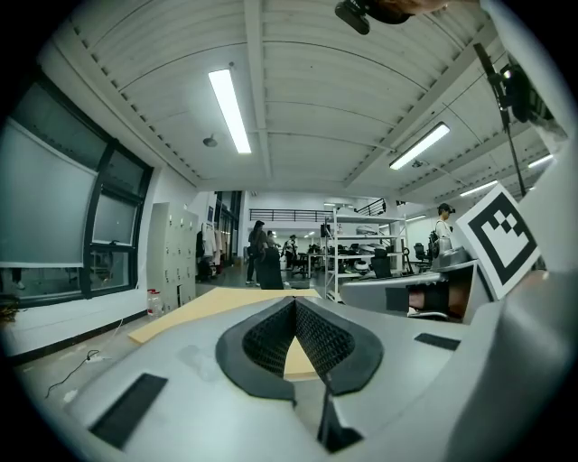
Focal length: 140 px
Would you say pixel column 261, row 297 or pixel column 210, row 268 is farther from the camera? Reply in plain English. Pixel column 210, row 268 is further.
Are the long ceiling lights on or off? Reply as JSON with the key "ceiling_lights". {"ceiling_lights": "on"}
Please report the distance between the lens and the spot located at column 209, row 308. (Unit: metres) Reply in plain English. Looks like 0.75 m.
i need the depth for pixel column 229, row 170
(Unit: metres) Reply in plain English. I'd say 2.74 m.
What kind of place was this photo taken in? It was taken inside a large workshop-like room with a high white ceiling, lockers and shelving.
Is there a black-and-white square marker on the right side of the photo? Yes, there is a black-and-white square marker on the right.
Pixel column 349, row 266: how much farther than pixel column 199, row 317 in metres? Reply in plain English. 2.19 m, approximately.
